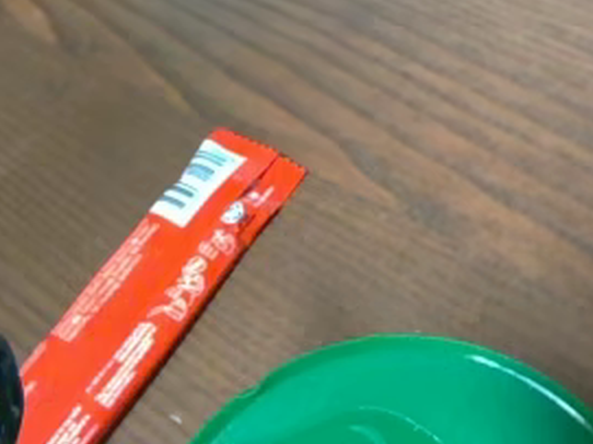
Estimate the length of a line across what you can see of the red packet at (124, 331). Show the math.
Physical size ≈ 2.8 cm
Endpoints: (79, 297), (163, 361)
Apparent size = √((163 − 79)² + (361 − 297)²) = 106 px
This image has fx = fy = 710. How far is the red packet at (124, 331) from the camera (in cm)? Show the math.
Depth = focal length × physical size ÷ apparent size = 710 × 2.8 ÷ 106 = 18.8 cm
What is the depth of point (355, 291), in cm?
19.8
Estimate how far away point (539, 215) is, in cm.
21.3
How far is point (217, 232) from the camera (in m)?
0.21
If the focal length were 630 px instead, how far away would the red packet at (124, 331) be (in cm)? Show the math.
Depth = focal length × physical size ÷ apparent size = 630 × 2.8 ÷ 106 = 16.6 cm
